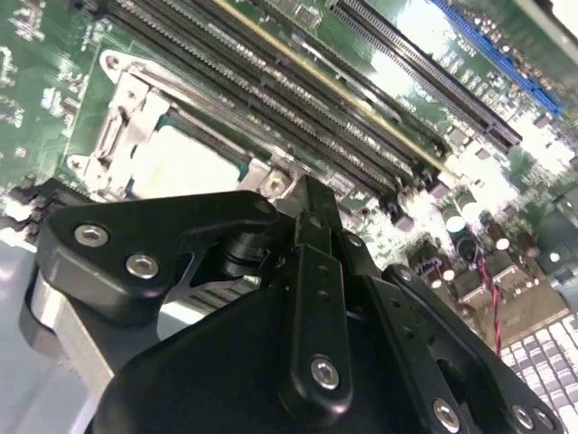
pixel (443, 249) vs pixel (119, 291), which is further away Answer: pixel (443, 249)
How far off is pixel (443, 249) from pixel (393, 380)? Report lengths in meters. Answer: about 0.127 m
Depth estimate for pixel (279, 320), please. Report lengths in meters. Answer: about 0.079 m
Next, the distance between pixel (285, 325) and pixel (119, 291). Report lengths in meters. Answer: about 0.033 m
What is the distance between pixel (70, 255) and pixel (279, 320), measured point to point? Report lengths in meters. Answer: about 0.043 m
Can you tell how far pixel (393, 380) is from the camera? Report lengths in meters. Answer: about 0.073 m
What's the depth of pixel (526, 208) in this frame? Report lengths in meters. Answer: about 0.167 m
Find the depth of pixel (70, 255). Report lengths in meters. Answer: about 0.066 m
